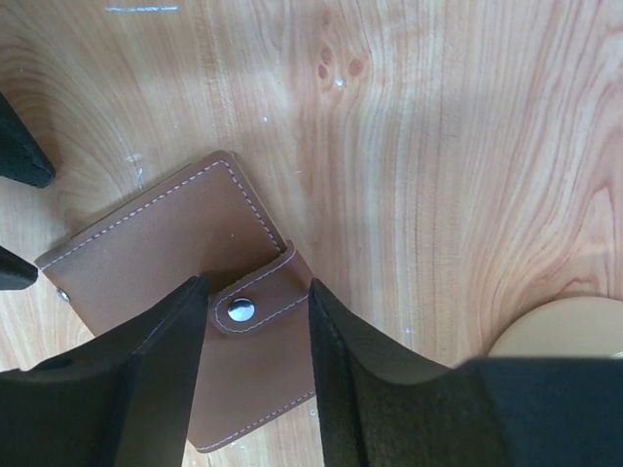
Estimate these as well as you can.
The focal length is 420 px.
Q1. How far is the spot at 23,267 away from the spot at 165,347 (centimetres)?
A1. Around 6.4 centimetres, point to point.

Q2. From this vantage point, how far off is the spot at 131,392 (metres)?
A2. Maybe 0.065 metres.

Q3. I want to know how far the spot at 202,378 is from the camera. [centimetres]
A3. 16.4 centimetres or so.

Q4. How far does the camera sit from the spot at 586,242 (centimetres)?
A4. 18.1 centimetres or so.

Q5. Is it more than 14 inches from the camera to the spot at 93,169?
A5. no

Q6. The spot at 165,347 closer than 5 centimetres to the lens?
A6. no

